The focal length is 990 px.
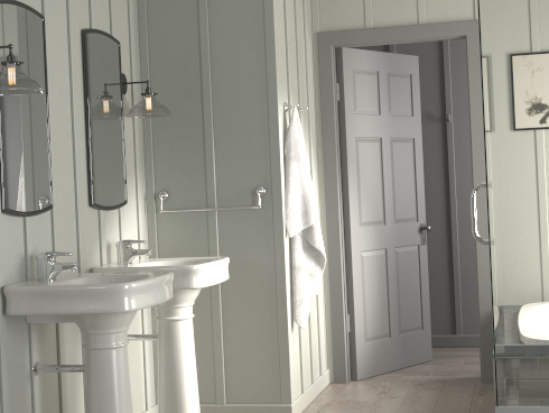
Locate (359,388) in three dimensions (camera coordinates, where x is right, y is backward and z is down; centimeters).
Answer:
(51, -600, 110)

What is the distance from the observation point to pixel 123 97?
5.16m

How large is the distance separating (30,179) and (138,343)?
1400mm

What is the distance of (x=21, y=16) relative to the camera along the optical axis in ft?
13.5

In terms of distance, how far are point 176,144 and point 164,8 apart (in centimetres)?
74

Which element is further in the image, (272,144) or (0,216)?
(272,144)

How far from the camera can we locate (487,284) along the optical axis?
5.96m

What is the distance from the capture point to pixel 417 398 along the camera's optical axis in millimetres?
5639

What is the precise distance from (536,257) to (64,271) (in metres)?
1.94

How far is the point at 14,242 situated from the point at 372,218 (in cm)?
290

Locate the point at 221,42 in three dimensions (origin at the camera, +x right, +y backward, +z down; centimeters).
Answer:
(-28, -530, -88)

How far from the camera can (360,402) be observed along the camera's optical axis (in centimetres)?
563

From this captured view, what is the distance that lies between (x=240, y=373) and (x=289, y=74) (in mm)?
1650

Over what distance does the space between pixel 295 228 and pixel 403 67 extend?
74.9 inches

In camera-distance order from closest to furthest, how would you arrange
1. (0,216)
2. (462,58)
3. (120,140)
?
1. (0,216)
2. (120,140)
3. (462,58)

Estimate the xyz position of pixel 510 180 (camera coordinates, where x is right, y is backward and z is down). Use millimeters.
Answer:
(753, -3135, -84)

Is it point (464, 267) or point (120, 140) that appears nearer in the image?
point (120, 140)

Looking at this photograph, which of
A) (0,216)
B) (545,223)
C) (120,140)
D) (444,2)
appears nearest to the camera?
(545,223)

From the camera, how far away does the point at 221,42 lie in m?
5.30

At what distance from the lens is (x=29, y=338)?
411 cm

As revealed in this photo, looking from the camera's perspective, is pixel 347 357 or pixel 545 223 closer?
pixel 545 223

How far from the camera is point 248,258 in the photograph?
529cm

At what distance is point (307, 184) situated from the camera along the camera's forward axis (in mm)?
5324
